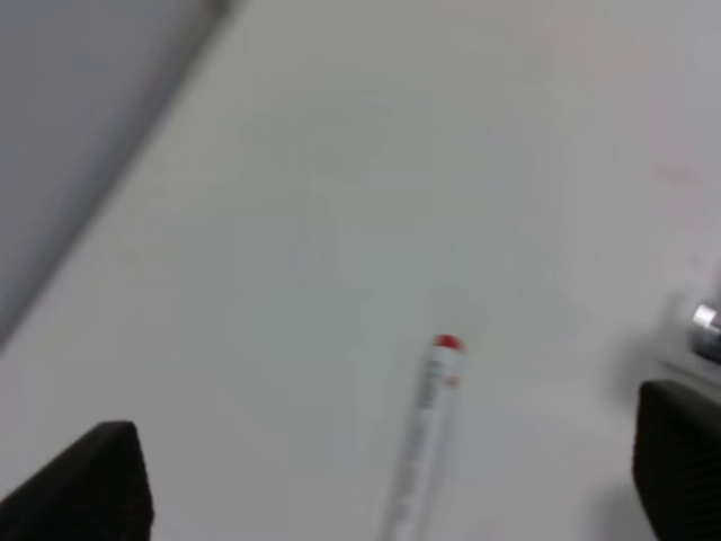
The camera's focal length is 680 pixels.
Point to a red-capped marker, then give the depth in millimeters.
column 424, row 441, 340 millimetres
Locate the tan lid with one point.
I don't see any tan lid in this image.
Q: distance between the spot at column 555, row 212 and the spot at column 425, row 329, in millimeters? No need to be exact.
Somewhere around 96 millimetres.
